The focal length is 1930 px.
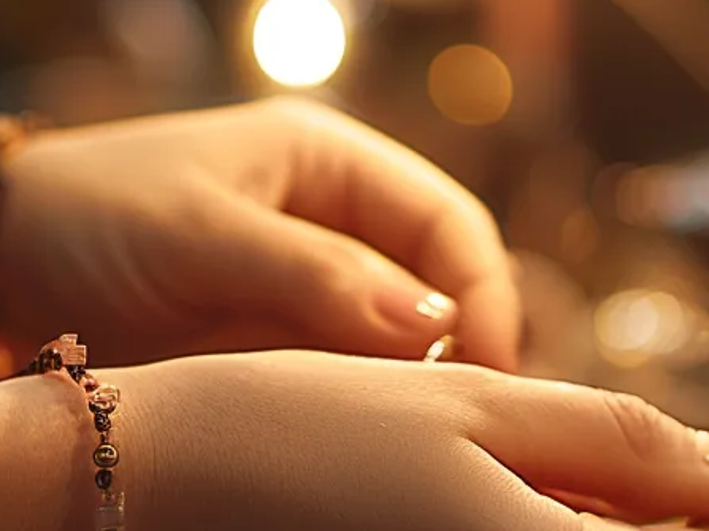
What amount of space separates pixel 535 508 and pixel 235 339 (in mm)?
256

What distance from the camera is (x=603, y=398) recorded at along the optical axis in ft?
2.01

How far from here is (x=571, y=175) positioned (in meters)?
1.85

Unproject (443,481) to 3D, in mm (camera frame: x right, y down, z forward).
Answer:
(26, 63, 565)

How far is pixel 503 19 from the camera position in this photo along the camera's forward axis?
216cm

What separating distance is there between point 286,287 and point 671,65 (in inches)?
55.5

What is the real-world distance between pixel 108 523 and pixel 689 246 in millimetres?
866

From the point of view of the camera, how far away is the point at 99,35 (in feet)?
8.56

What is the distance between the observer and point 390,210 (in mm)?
825

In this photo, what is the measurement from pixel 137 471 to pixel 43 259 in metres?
0.26

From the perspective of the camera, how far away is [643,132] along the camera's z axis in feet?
7.03

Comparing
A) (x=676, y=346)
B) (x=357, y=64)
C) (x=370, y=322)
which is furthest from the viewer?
(x=357, y=64)

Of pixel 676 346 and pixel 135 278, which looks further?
pixel 676 346

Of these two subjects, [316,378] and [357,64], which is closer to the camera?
[316,378]

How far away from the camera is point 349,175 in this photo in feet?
2.73

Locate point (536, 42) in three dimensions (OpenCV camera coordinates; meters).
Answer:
(0.20, -0.25, 2.14)

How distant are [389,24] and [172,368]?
5.26 feet

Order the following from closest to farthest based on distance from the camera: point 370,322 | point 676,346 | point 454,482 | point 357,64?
1. point 454,482
2. point 370,322
3. point 676,346
4. point 357,64

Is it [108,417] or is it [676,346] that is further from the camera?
[676,346]

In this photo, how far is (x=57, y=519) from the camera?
58cm

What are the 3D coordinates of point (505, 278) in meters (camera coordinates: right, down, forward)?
(0.06, 0.01, 0.81)

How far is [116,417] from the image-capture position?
596mm

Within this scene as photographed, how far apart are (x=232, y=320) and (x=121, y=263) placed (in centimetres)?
5
